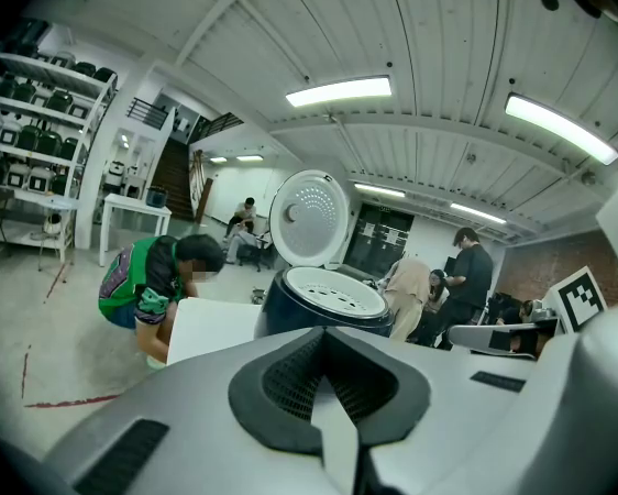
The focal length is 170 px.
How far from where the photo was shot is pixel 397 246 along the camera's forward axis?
4371 mm

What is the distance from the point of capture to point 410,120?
152.5 cm

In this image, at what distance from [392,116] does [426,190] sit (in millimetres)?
2088

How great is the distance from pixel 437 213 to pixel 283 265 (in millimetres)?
4299

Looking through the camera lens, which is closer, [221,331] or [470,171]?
[221,331]

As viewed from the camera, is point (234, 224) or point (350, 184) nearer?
point (234, 224)

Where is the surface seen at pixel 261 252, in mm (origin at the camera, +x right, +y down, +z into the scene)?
(-973, 101, 3330)

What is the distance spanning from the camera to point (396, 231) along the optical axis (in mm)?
4389

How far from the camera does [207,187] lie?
4048mm

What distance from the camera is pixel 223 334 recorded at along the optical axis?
38.3 cm

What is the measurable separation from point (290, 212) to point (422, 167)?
3.333 meters

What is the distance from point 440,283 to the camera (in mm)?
1765

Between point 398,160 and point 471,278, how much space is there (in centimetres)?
253.3

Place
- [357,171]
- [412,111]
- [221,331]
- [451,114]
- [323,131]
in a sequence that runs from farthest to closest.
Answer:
[357,171]
[323,131]
[412,111]
[451,114]
[221,331]

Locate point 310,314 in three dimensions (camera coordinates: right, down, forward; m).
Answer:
(0.002, 0.100, 0.239)

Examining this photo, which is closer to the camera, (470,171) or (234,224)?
(470,171)

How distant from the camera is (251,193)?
450.3 cm

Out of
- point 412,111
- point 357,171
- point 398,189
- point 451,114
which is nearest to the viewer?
point 451,114

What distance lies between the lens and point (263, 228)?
3.569 metres

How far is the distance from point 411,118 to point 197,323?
2.642 meters

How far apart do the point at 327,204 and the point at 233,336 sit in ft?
1.466

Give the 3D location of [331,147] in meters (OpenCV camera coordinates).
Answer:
(0.445, -2.092, 3.141)

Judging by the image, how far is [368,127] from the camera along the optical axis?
1.893m
